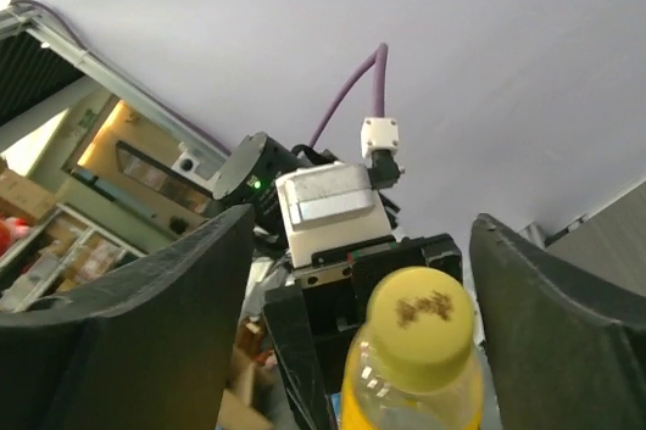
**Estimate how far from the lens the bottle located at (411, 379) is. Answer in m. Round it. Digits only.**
0.13

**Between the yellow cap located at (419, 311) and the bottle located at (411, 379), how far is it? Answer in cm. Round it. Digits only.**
2

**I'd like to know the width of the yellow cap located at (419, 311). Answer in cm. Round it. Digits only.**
3

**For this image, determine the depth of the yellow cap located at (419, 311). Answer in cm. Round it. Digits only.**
13

